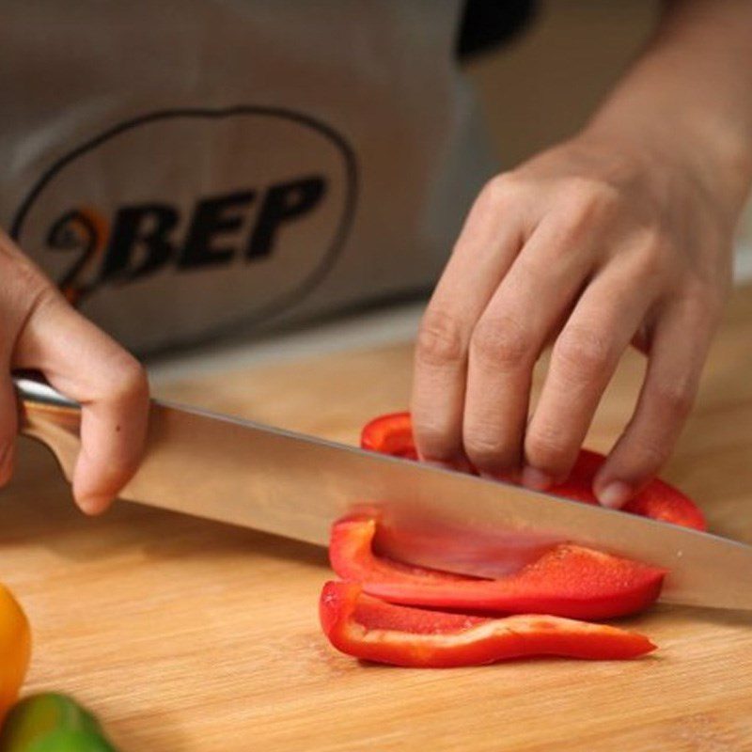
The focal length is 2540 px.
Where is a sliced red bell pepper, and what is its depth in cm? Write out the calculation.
Position in the image: (571, 489)
Opposite edges: (363, 430), (701, 514)
Size in pixels = sqrt((701 - 363)^2 + (514 - 430)^2) = 348 px
Real size ≈ 9.8 cm
Depth = focal length * real size / size in pixels = 2540 * 9.8 / 348 = 71.5 cm
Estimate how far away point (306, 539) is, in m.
0.700
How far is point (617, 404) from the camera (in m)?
0.802
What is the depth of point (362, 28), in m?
0.846
